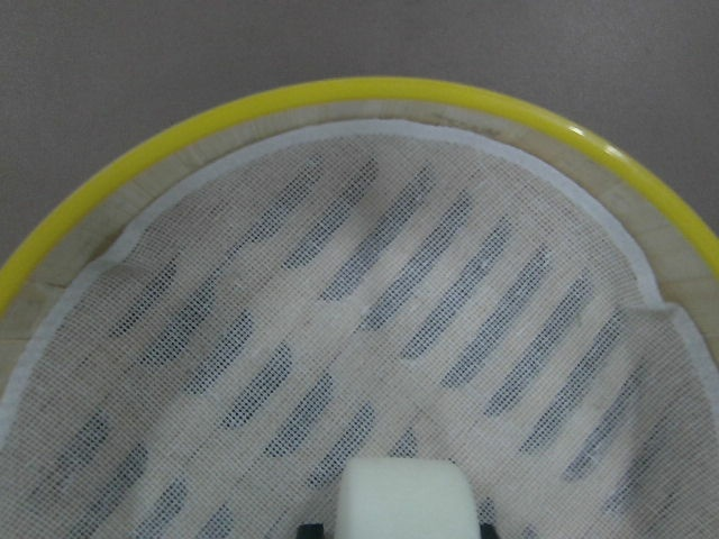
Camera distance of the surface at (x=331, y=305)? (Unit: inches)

It's 6.6 in away.

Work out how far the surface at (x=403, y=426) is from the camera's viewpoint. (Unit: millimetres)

Estimated at 163 mm.

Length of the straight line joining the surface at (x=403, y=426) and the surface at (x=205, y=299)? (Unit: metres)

I get 0.074 m.

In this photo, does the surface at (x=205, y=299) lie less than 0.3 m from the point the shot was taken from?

yes

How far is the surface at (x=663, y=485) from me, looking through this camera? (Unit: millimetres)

161 mm or so.

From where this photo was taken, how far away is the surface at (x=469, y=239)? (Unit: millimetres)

172 mm, roughly.

